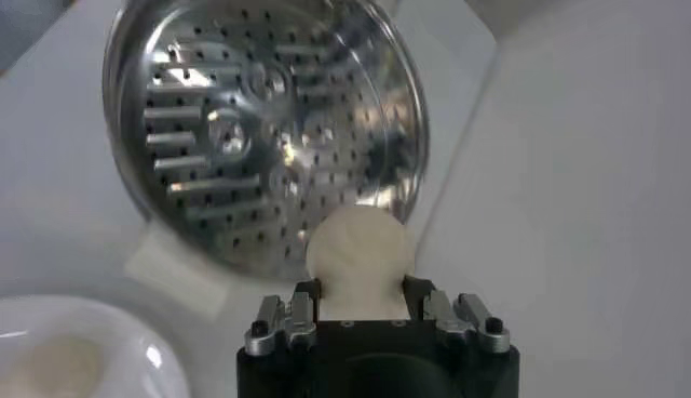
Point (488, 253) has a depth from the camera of 0.540 metres.
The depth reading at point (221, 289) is 0.471 metres.
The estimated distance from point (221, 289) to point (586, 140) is 0.562 metres.
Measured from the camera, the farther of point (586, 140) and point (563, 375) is point (586, 140).
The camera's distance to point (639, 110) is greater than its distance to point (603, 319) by 0.107 metres.
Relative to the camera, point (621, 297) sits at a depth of 0.373 metres.
